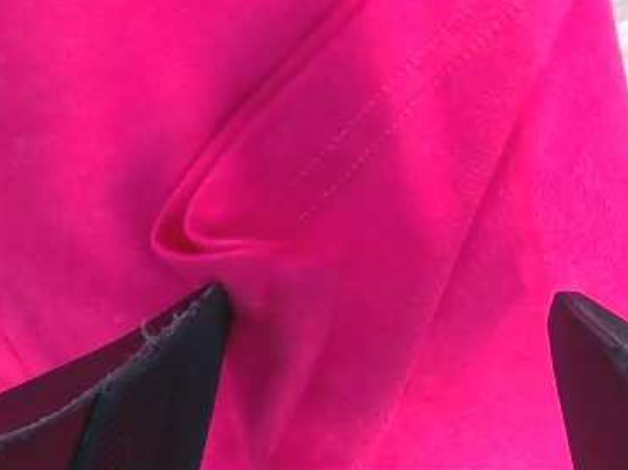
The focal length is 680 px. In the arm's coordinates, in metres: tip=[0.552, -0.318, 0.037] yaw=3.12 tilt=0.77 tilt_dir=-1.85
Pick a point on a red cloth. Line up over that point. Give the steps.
Red cloth: pixel (282, 50)
Where the gripper would land: (387, 292)
Error right in the image ~ -0.022 m
Error up in the image ~ 0.055 m
Image right, in the arm's axes = (cos(yaw), sin(yaw)) = (cos(3.12), sin(3.12)) = (-1.000, 0.022)
Image up, in the arm's axes = (-sin(yaw), cos(yaw)) = (-0.022, -1.000)
Move = error right * image right + error up * image up = -0.022 * (-1.000, 0.022) + 0.055 * (-0.022, -1.000) = (0.021, -0.055) m
Target = tip + move = (0.552, -0.318) + (0.021, -0.055) = (0.573, -0.373) m
Length of the move = sqrt(0.021**2 + (-0.055)**2) = 0.059 m
Lined up to begin with (within 0.02 m)? 0.059 >= 0.02, so no
